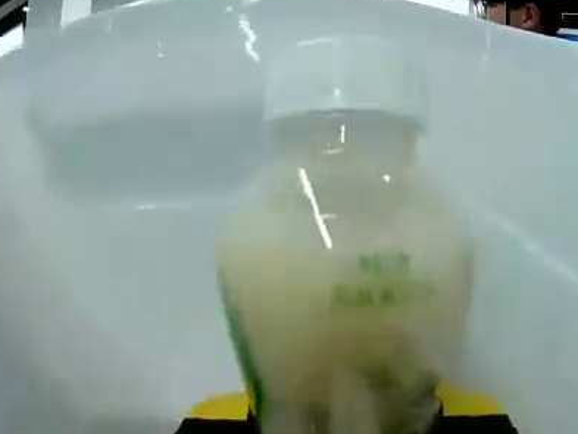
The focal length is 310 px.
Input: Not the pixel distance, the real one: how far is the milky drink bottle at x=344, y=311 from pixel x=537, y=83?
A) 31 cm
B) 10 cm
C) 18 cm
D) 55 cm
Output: B)
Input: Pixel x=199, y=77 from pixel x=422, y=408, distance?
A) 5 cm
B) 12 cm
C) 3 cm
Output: B)
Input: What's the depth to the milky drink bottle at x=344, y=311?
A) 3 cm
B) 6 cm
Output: B)
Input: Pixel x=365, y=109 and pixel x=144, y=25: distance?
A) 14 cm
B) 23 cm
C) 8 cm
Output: C)
